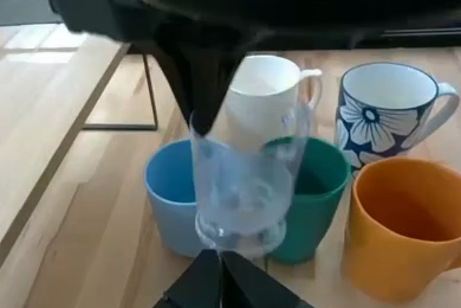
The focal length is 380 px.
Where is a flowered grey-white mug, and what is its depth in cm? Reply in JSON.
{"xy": [389, 94], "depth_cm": 40.0}
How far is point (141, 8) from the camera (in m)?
0.152
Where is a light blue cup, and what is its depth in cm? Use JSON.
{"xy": [169, 172], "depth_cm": 38.8}
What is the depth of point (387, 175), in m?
0.365
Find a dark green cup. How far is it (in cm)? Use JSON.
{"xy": [324, 171], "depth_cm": 33.8}
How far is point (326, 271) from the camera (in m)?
0.371
